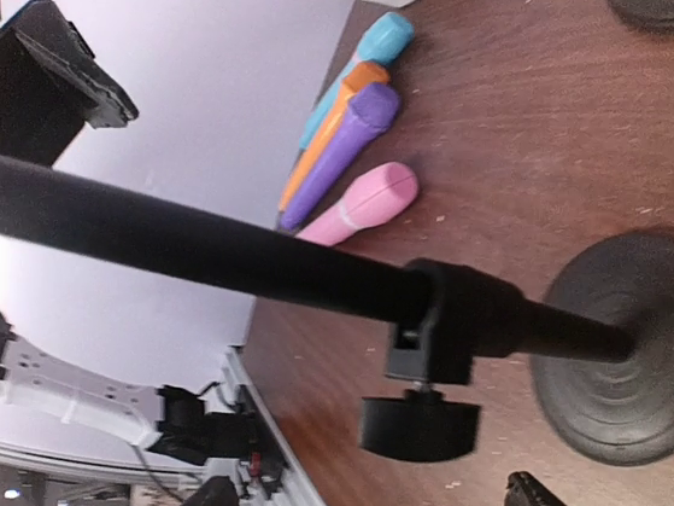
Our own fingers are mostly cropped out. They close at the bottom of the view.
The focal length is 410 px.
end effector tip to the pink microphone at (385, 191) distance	25.5 cm
